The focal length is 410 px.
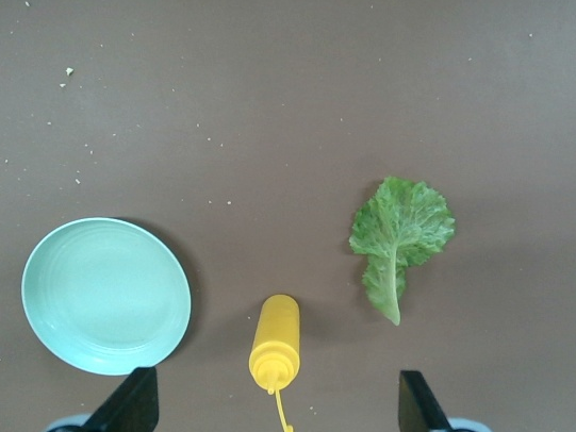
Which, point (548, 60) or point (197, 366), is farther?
point (197, 366)

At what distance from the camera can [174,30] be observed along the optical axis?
18.26 inches

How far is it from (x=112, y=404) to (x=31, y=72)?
0.475m

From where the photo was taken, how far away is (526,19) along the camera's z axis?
451mm

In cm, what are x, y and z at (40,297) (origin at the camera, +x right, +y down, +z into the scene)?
(-29.8, 9.9, 50.7)

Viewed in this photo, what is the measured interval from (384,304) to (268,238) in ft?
0.523

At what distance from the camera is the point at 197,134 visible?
0.482m

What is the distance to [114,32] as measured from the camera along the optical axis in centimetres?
46.6

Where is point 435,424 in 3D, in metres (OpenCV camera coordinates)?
(0.041, 0.058, 0.110)

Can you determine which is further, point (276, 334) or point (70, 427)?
point (276, 334)

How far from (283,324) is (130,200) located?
236 millimetres

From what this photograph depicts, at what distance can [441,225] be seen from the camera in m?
0.481

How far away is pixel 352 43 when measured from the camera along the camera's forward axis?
0.461m

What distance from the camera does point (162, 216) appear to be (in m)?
0.500

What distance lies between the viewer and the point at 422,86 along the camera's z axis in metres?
0.466

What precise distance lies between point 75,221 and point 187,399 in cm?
26.8

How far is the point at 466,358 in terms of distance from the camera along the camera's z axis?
1.710 ft

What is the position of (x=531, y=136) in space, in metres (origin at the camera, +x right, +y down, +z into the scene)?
(0.288, -0.094, 0.471)

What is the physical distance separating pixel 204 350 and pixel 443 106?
41.8cm

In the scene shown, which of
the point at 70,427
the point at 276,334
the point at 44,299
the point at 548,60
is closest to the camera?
the point at 70,427

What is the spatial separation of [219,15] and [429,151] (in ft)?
0.922

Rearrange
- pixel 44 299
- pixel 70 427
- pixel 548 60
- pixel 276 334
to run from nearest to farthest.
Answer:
pixel 70 427 < pixel 276 334 < pixel 548 60 < pixel 44 299
